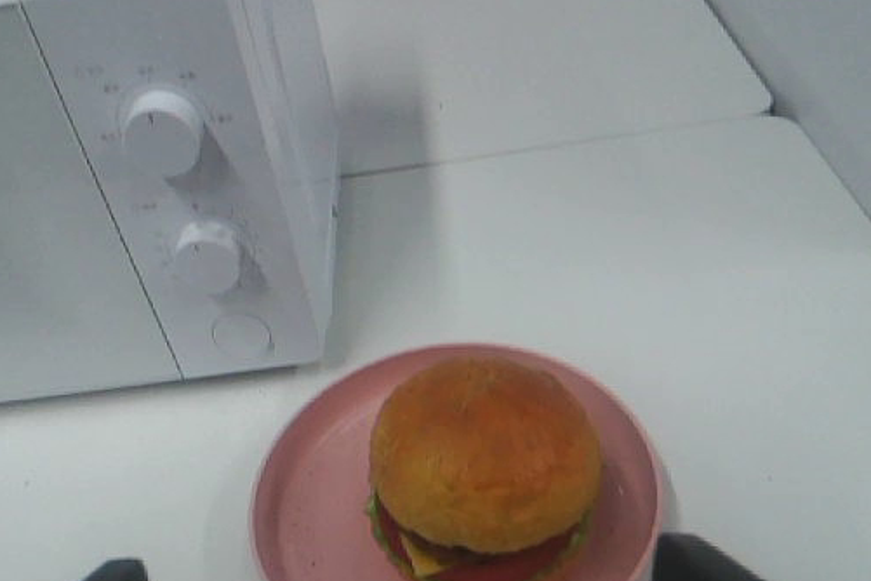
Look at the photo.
Question: After a quarter turn clockwise of the image, which of the dials or the burger lies closer to the right edge? Answer in JSON.
Answer: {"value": "the dials"}

Question: Which way should the camera turn, right or left, for the dials to leave the frame before whatever is at the centre of the current view does? Answer in JSON.
Answer: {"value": "right"}

Question: Sliding the camera sideways to centre the dials, which way should it move, left or right? Answer in JSON.
Answer: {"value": "left"}

